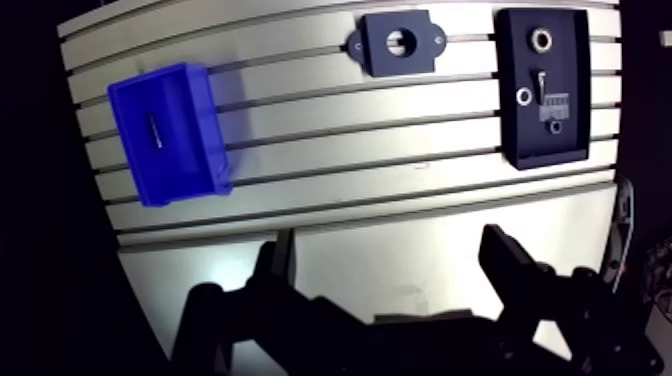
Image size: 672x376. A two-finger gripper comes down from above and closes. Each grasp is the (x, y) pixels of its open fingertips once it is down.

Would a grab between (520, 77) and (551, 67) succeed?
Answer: Yes

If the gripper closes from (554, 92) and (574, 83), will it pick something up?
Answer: No

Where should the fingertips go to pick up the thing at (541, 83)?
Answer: [[527, 89], [549, 78]]

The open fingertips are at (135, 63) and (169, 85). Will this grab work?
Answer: No

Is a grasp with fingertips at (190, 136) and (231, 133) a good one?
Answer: Yes

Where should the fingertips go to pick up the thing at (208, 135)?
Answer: [[192, 121], [219, 114]]

